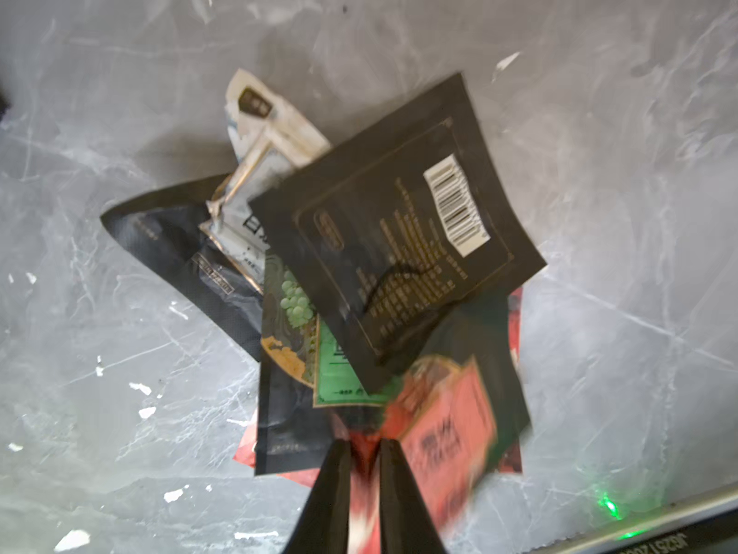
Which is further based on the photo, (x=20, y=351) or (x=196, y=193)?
(x=20, y=351)

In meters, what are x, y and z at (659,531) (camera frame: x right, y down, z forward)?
(0.165, 0.136, 0.183)

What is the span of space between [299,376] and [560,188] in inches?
4.92

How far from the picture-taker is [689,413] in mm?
163

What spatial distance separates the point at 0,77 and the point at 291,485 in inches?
8.29

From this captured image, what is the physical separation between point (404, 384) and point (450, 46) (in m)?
0.112

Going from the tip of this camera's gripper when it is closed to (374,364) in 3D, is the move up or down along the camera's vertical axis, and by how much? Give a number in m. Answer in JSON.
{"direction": "up", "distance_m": 0.024}

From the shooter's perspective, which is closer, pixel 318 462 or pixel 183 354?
pixel 318 462

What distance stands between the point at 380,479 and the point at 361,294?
5.0 centimetres

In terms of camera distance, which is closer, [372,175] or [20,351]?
[372,175]

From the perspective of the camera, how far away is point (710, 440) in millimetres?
169

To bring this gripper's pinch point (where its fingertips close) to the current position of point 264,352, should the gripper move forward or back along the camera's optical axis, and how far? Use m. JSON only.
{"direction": "forward", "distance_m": 0.019}

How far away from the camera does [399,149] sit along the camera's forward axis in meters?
0.110

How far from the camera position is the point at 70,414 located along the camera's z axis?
0.511 feet

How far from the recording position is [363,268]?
10.5 cm

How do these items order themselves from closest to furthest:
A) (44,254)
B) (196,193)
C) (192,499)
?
1. (196,193)
2. (44,254)
3. (192,499)

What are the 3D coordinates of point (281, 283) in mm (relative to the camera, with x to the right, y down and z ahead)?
(-33, 2, 114)

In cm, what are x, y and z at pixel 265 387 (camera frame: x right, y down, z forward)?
(-3.9, 3.8, 11.4)

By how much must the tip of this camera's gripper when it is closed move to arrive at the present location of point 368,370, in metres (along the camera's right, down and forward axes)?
(0.003, -0.022, 0.010)

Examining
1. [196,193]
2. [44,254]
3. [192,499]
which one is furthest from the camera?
[192,499]

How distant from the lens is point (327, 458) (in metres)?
0.084

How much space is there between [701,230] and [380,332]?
14.4 centimetres

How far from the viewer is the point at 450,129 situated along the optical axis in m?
0.116

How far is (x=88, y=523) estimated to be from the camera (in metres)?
0.177

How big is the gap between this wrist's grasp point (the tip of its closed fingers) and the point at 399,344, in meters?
0.035

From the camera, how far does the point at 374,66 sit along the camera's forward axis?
115 mm

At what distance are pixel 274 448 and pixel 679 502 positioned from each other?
22.8 centimetres
